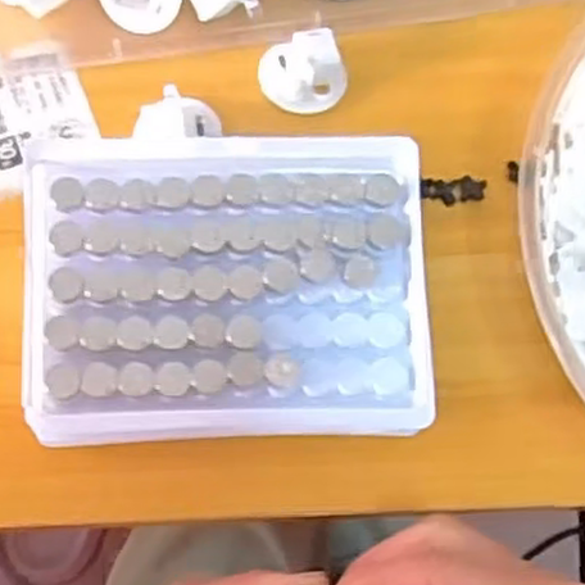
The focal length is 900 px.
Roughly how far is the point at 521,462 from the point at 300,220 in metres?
0.116

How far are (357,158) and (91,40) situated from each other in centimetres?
11.8

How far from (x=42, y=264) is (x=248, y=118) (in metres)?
0.111

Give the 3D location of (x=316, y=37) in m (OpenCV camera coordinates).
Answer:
(0.008, -0.094, 0.351)

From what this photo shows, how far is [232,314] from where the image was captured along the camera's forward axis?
0.288 metres

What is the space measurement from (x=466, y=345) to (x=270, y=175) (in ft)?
0.312

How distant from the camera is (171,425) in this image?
0.938 ft

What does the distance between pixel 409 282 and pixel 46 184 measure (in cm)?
12.3

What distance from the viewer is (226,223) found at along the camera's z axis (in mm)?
297

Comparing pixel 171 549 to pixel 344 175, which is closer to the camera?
pixel 344 175

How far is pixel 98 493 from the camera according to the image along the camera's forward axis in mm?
337

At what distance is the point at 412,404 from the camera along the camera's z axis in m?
0.295

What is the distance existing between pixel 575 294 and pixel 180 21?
0.175 metres

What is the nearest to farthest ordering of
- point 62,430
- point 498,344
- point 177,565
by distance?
point 62,430 → point 498,344 → point 177,565

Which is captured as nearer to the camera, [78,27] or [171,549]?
[78,27]

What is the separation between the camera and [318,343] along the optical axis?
294mm

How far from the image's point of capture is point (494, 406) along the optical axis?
1.068 feet

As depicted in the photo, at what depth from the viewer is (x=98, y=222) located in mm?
292

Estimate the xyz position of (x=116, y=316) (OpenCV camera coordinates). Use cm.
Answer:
(-5.6, 0.8, 28.4)

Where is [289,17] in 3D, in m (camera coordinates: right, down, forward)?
(-0.002, -0.103, 0.358)

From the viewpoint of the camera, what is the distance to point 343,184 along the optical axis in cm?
30.6

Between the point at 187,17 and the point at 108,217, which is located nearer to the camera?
the point at 108,217

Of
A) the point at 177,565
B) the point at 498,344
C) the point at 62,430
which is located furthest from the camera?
the point at 177,565
